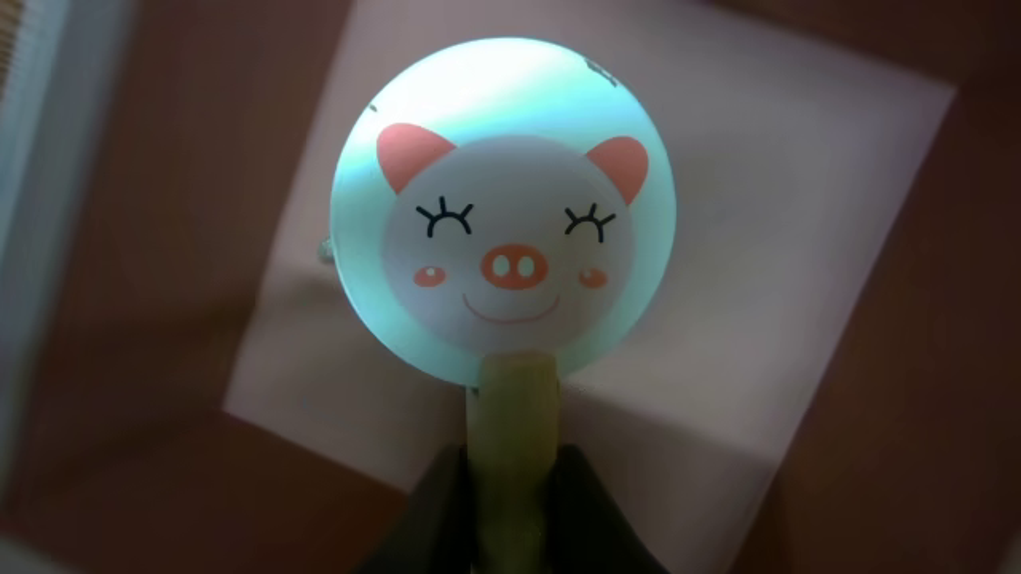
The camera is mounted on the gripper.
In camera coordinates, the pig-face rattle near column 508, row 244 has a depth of 0.08 m.
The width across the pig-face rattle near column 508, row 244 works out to 0.04 m.
